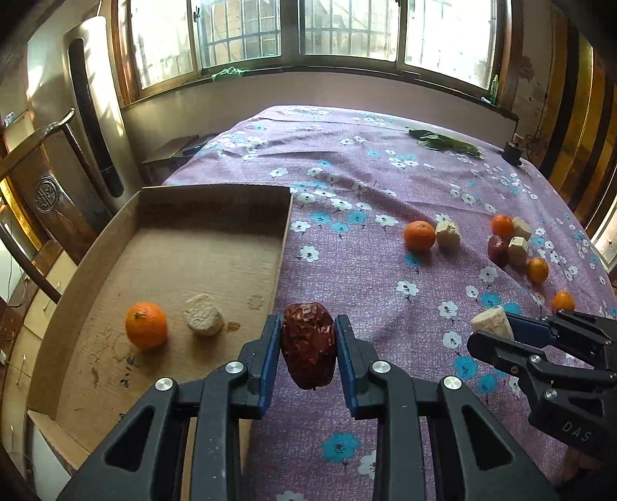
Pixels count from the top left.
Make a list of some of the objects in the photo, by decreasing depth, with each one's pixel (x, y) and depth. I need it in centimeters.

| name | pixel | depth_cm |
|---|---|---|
| green leaf | [428, 139] | 43.3 |
| orange fruit | [502, 225] | 23.3 |
| orange fruit | [419, 236] | 21.7 |
| orange fruit | [146, 326] | 13.6 |

